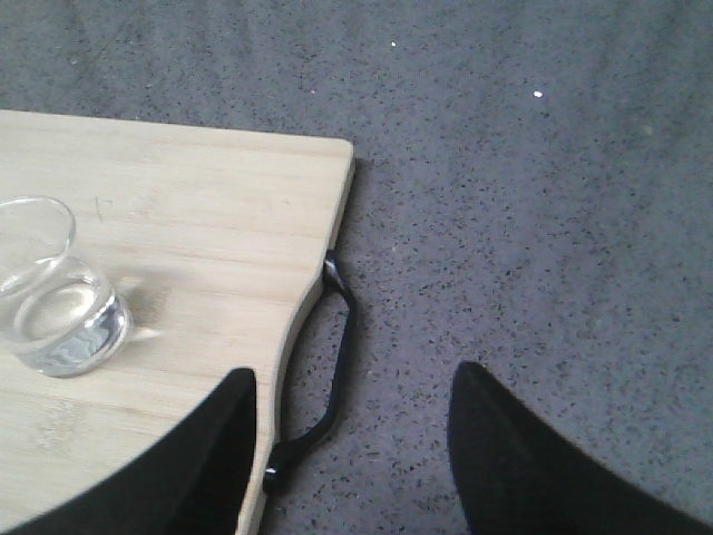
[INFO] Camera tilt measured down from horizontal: 51°
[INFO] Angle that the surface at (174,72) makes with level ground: 0°
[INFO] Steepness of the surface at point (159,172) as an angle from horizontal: 0°
